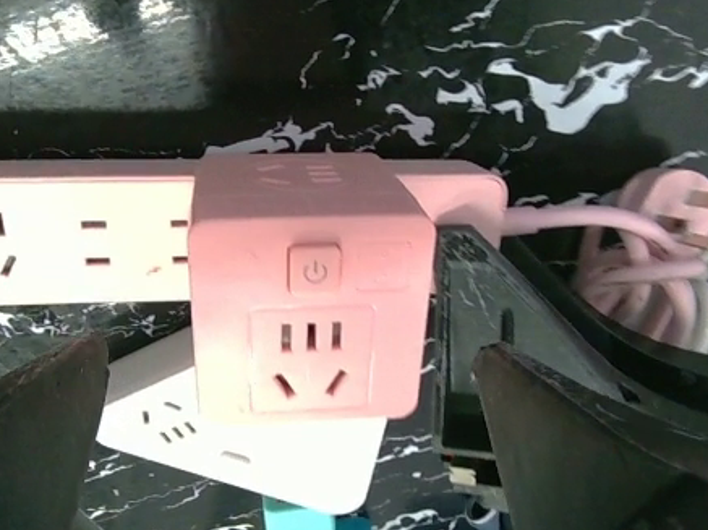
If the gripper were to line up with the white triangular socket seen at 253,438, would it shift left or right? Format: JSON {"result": "left"}
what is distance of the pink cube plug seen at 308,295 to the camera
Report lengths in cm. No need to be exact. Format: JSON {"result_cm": 15}
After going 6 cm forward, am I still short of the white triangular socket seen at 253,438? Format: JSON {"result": false}
